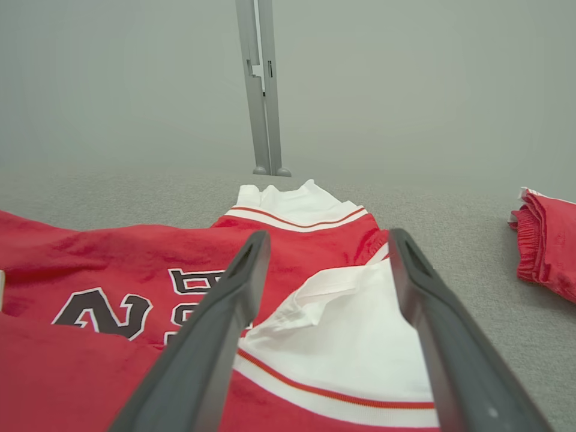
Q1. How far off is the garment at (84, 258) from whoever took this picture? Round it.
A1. 28 centimetres

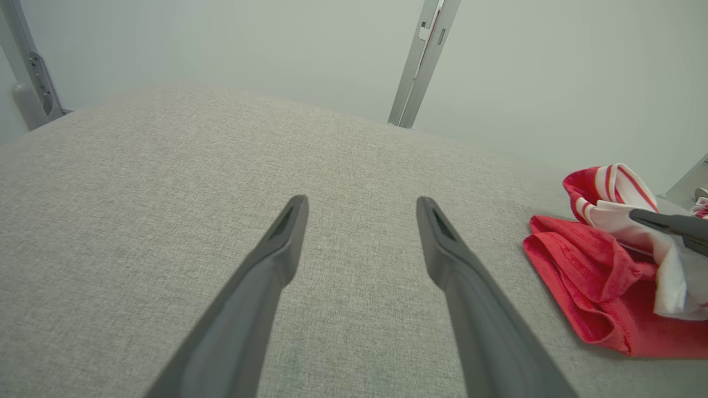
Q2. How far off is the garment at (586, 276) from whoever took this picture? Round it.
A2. 21 centimetres

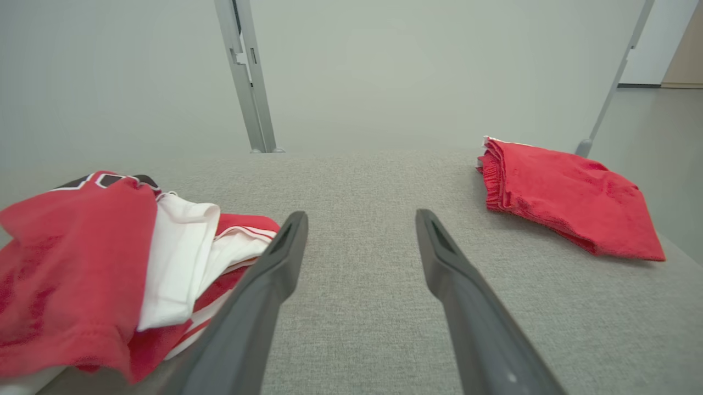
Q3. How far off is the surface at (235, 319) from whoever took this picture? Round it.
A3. 6 centimetres

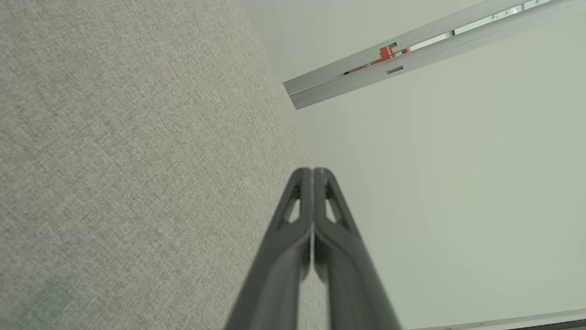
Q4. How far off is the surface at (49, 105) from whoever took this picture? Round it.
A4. 15 centimetres

